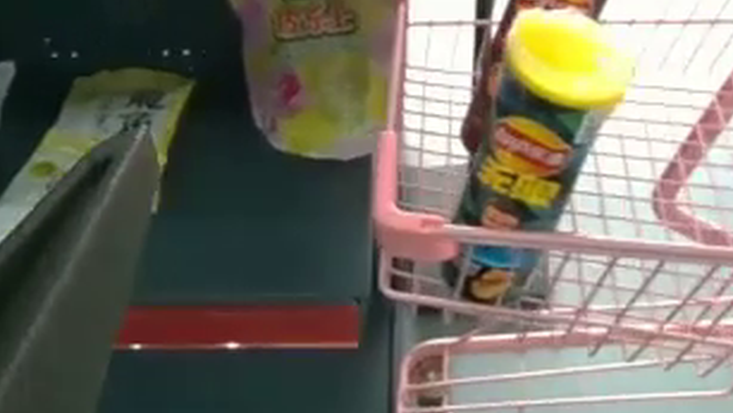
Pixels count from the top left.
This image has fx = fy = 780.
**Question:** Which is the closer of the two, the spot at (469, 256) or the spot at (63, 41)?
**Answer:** The spot at (469, 256)

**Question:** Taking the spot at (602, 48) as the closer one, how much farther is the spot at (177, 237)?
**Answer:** 12.8 inches

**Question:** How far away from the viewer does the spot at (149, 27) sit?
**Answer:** 32.2 inches

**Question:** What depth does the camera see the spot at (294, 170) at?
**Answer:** 30.5 inches

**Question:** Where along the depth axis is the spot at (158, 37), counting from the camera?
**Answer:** 32.6 inches

